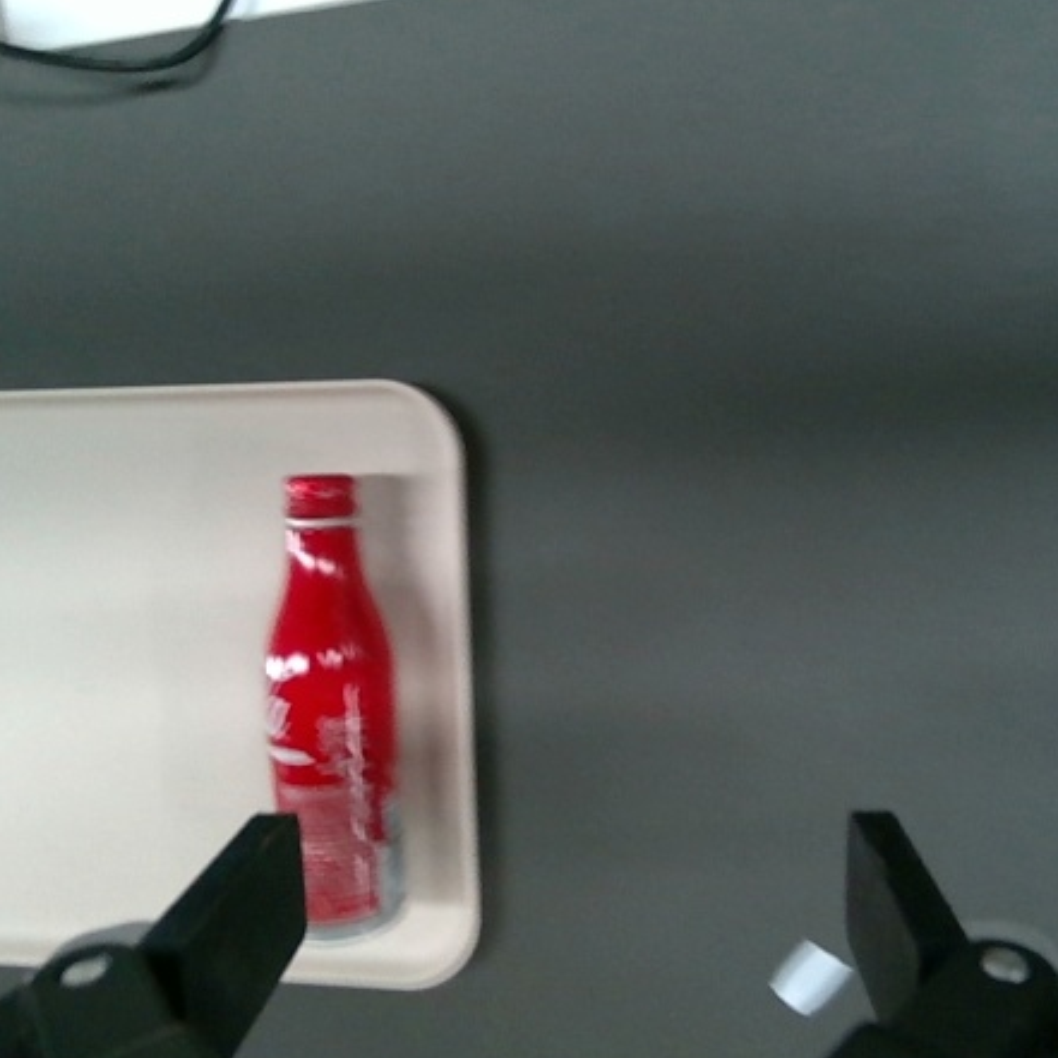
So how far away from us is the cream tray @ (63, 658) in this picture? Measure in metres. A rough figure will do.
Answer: 0.43
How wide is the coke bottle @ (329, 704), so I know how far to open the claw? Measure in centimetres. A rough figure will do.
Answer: 5
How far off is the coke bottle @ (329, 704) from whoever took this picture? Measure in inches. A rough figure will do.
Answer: 15
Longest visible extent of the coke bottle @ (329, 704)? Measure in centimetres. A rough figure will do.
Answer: 19
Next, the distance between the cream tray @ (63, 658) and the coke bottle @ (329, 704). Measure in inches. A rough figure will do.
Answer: 6
